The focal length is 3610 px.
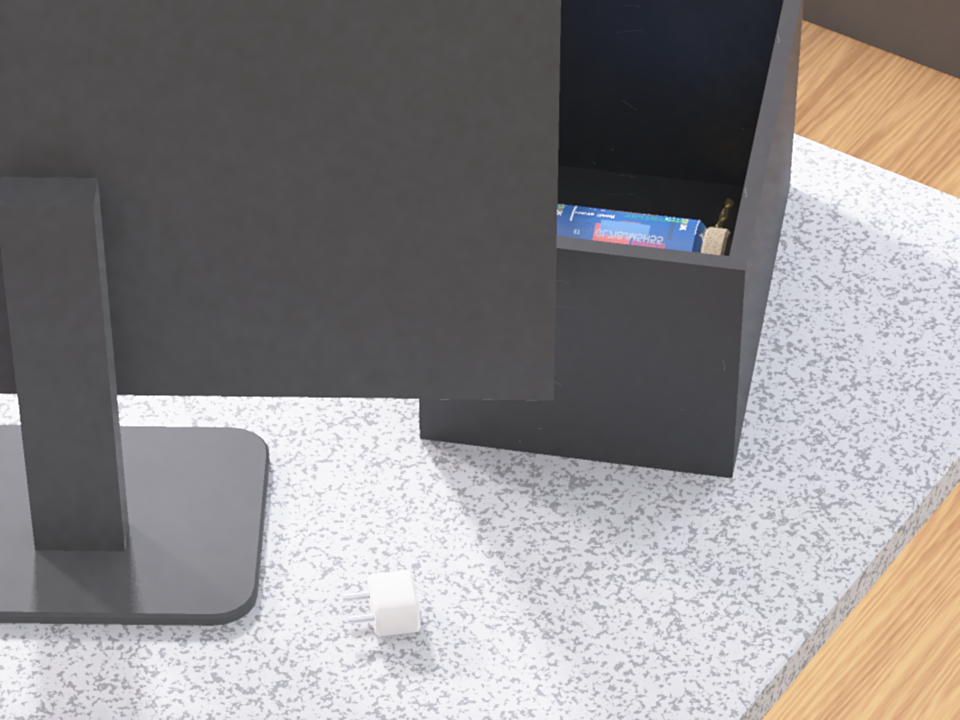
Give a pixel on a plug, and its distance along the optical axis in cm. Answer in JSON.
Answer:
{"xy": [389, 603], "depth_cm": 214.1}

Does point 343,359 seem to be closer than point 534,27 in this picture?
No

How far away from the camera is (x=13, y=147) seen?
79.72 inches

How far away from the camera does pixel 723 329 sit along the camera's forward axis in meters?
2.180

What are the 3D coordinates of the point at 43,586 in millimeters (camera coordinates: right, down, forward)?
(-263, 137, 2173)

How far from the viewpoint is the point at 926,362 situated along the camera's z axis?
2341 mm

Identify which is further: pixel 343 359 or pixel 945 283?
pixel 945 283

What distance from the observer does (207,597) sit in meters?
2.166

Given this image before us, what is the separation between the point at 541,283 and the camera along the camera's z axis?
208.4 cm

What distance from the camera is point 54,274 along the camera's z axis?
80.76 inches

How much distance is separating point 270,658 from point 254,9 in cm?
41.1

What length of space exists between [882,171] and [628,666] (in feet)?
1.671

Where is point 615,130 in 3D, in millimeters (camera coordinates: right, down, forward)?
(93, -157, 2463)

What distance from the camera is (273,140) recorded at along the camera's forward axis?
6.622 ft

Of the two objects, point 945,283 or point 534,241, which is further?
point 945,283

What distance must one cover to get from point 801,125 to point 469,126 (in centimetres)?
182.1

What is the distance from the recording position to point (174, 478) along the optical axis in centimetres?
224.4

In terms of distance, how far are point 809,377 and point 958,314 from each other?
0.120 metres
